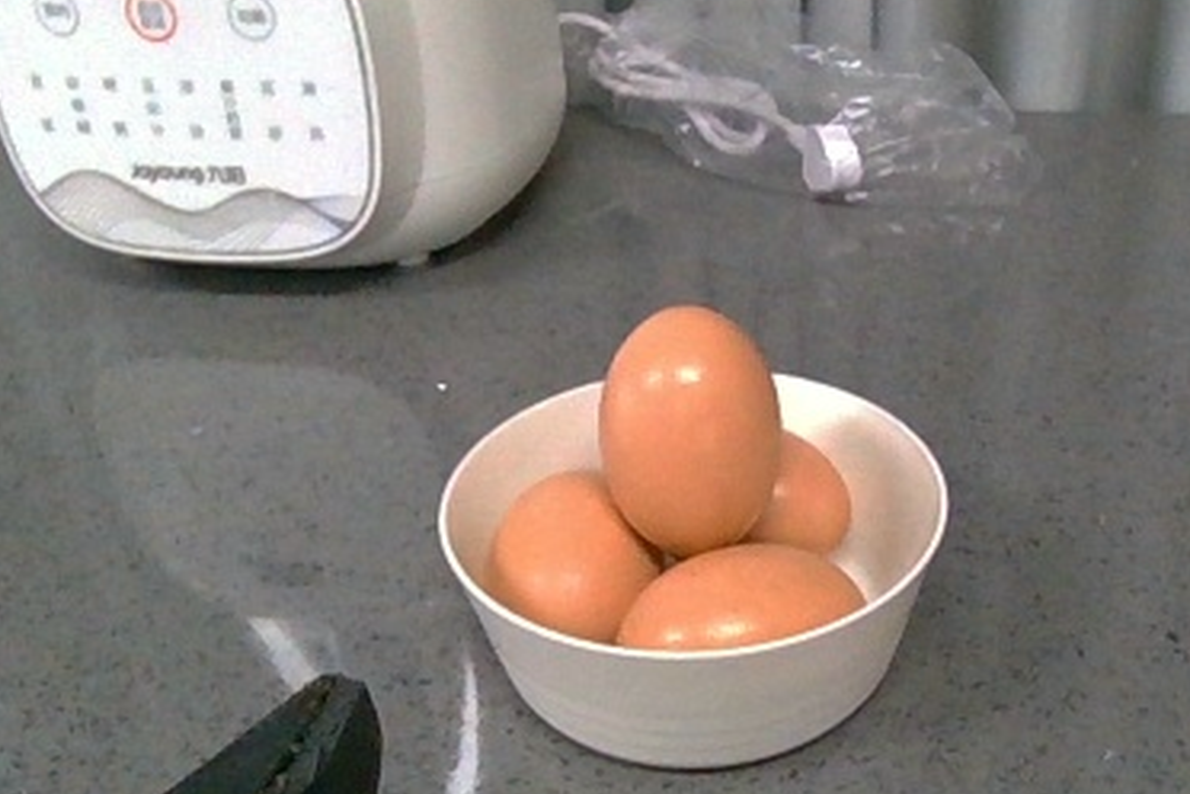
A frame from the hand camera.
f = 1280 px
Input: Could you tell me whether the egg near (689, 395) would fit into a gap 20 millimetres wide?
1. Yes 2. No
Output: 2
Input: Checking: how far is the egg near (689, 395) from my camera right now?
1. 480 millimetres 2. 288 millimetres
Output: 2
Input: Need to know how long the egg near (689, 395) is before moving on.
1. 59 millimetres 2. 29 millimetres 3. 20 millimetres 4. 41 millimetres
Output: 1
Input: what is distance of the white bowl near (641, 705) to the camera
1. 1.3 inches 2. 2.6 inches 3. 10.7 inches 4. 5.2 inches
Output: 3
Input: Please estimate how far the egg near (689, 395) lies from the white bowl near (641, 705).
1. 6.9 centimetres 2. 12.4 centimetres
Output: 1
